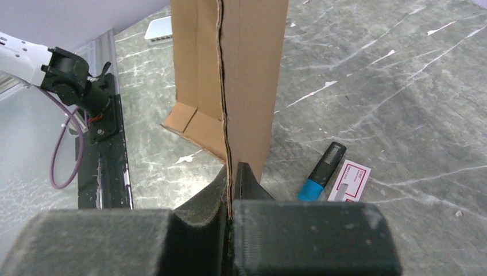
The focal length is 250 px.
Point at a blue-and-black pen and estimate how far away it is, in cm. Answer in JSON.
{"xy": [328, 162], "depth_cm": 37.0}
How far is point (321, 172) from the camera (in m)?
0.365
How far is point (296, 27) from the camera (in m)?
0.528
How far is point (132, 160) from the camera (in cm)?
50.5
